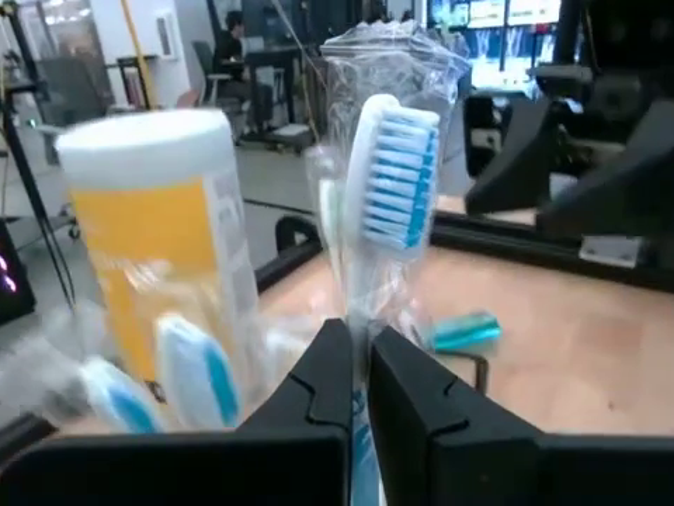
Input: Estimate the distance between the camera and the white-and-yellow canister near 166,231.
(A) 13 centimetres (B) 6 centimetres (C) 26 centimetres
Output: C
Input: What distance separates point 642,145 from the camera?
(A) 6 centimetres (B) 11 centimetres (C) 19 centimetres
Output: C
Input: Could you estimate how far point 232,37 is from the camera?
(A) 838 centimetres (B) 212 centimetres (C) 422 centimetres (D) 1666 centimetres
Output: C
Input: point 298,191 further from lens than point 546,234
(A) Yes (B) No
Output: A
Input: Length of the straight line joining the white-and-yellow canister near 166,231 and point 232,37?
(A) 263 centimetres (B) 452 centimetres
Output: B
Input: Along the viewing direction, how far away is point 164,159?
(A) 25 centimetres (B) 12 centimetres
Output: A
